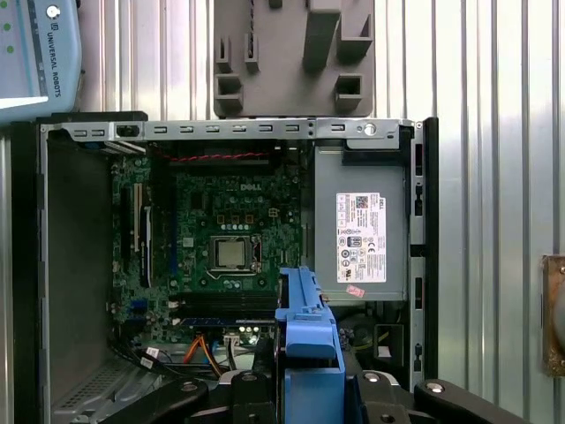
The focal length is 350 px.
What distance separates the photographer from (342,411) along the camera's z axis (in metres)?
0.121

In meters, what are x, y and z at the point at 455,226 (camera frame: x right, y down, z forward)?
(0.227, 0.014, 0.454)

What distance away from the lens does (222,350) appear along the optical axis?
16.72 inches

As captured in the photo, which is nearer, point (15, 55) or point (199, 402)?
point (199, 402)

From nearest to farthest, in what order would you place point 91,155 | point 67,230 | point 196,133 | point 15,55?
point 196,133, point 67,230, point 91,155, point 15,55

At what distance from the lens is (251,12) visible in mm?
445

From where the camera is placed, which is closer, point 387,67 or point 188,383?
point 188,383

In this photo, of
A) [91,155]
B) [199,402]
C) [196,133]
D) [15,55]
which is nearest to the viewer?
[199,402]

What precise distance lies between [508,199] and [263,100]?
0.344m

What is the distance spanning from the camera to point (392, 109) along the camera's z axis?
0.455m

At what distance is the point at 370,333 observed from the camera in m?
0.450

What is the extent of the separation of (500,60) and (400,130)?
0.279 m

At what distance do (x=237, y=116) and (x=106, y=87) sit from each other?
182 millimetres

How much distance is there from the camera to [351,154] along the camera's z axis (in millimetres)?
293

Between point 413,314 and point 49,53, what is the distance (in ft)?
1.652

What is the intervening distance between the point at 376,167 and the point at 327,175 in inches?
1.70

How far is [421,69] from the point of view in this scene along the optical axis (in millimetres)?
453

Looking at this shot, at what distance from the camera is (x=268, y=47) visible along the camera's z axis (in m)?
0.448

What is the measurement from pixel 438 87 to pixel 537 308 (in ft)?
1.042

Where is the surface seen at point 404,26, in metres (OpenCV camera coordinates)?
(0.160, -0.248, 0.454)

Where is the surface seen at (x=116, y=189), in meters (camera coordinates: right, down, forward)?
(-0.214, -0.034, 0.449)

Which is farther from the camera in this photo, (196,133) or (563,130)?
(563,130)

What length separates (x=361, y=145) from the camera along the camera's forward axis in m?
0.289
